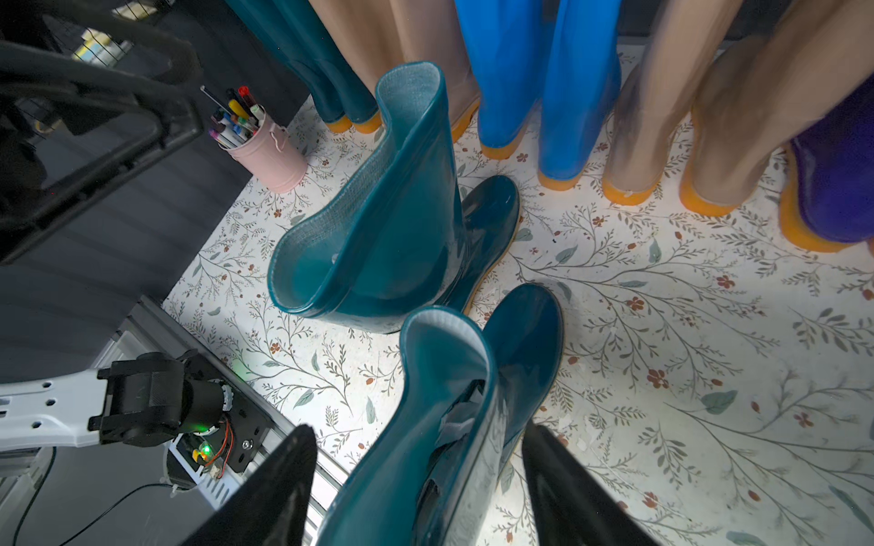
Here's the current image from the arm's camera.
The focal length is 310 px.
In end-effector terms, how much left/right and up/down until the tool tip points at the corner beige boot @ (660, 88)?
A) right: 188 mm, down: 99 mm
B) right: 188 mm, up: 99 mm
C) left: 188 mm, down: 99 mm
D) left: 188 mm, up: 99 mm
B
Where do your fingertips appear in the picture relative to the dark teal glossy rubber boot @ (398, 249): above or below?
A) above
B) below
B
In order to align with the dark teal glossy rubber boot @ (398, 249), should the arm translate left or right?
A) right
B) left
B
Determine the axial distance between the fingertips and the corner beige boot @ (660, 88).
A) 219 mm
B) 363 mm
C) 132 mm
A
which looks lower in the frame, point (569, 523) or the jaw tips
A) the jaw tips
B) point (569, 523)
B
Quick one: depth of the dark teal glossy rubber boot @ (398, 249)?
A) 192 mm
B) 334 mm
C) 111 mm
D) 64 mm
A
